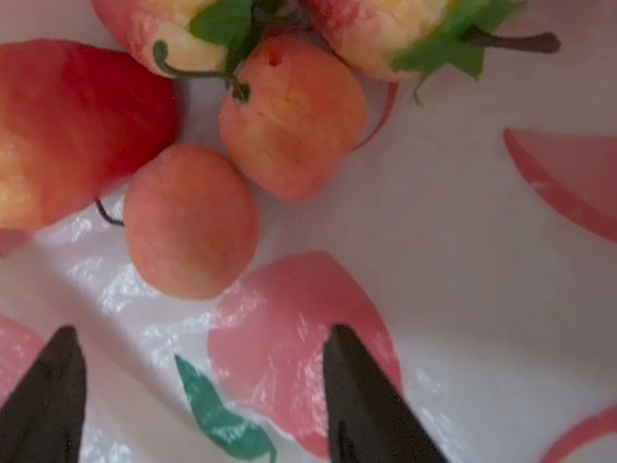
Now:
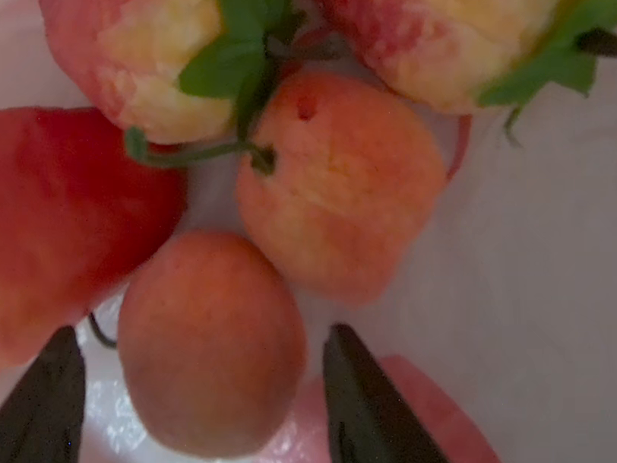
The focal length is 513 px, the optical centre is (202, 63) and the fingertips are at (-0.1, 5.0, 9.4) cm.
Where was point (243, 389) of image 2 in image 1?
[210, 242]
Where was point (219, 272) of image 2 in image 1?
[202, 166]
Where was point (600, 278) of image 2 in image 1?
[474, 209]
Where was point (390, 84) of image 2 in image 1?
[336, 50]
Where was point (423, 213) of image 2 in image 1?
[348, 139]
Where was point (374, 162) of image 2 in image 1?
[316, 97]
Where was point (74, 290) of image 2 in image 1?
[97, 172]
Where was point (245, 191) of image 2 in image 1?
[225, 115]
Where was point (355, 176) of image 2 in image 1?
[302, 106]
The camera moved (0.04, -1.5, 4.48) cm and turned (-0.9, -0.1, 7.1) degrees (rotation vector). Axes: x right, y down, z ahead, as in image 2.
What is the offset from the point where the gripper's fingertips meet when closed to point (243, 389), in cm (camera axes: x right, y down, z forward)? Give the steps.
Match in image 1: (210, 242)
Lens distortion: small
Without the rotation = (210, 242) rotated by (0.9, 0.1, -7.1) degrees = (232, 231)
Disparity in y = 231 - 389 = -158 px
Pixels from centre = 231 - 63 = 168 px
Depth = (focal length * move down - pixels from centre * move ahead) / disparity = (513 * (-1.5) - 168 * 4.48) / (-158) = (-769.5 - 752.64) / (-158) = -1522.14 / (-158) = 9.6 cm
Right of the camera ~ 0.8 cm
Down from the camera ~ 5.7 cm
From the fingertips = (right, down, depth) - fingertips = (0.8, 5.7, 9.6) - (-0.1, 5.0, 9.4) = (0.9, 0.7, 0.2) cm
Would the fingertips close on that exact spot? yes
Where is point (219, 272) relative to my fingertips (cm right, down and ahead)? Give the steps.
Match in image 1: (202, 166)
Lens distortion: small
Without the rotation = (202, 166) rotated by (0.9, 0.1, -7.1) degrees = (215, 157)
Disparity in y = 157 - 272 = -115 px
Pixels from centre = 157 - 63 = 94 px
Depth = (focal length * move down - pixels from centre * move ahead) / disparity = (513 * (-1.5) - 94 * 4.48) / (-115) = (-769.5 - 421.12) / (-115) = -1190.62 / (-115) = 10.4 cm
Right of the camera ~ 0.3 cm
Down from the camera ~ 3.9 cm
From the fingertips = (right, down, depth) - fingertips = (0.3, 3.9, 10.4) - (-0.1, 5.0, 9.4) = (0.4, -1.1, 1.0) cm
Would the fingertips close on that exact spot? maybe
